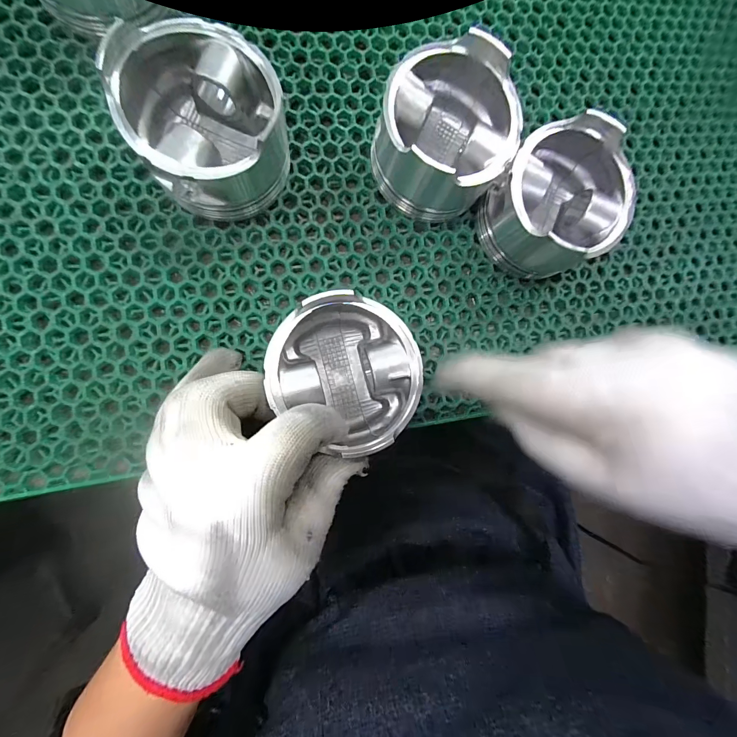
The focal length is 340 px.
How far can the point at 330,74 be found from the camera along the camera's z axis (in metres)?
0.221

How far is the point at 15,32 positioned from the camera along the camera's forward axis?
192mm

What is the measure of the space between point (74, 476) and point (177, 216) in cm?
15.9

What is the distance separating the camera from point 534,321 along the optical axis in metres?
0.236

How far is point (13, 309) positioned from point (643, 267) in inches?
15.91

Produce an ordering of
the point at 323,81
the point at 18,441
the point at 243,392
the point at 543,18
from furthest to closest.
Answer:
the point at 543,18
the point at 323,81
the point at 18,441
the point at 243,392

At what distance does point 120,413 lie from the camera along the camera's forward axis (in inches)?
7.59

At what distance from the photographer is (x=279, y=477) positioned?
0.138 metres

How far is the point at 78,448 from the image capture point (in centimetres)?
18.9

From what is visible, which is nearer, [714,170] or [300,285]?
[300,285]

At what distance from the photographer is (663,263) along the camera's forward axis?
0.253 meters

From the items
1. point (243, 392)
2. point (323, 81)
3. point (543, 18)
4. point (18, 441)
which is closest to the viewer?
point (243, 392)

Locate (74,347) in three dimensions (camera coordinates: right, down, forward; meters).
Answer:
(-0.164, -0.012, 0.190)

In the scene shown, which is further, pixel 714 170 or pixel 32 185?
pixel 714 170

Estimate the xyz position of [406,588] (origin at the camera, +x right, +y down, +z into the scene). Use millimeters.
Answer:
(25, 142, 220)

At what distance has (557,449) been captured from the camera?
0.151 meters

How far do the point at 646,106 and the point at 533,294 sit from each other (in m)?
0.173

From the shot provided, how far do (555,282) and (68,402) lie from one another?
1.023 ft

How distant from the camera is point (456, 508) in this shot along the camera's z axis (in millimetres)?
302

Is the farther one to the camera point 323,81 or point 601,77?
point 601,77

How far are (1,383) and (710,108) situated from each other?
51.4cm

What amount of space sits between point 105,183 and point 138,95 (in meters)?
0.053

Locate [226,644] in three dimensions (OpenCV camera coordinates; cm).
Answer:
(-6.3, 12.2, 15.0)
